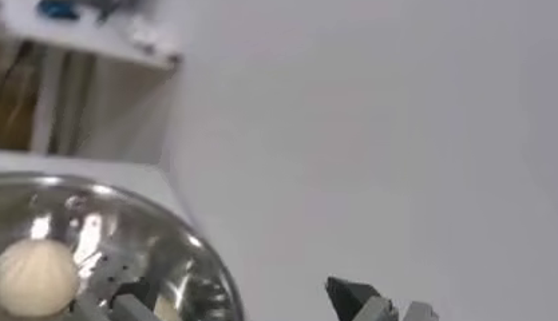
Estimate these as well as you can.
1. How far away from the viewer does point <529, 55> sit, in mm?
Around 412 mm.
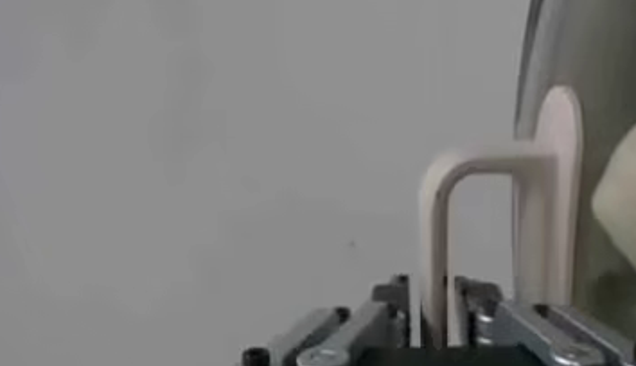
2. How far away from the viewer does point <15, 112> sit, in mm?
Around 555 mm.
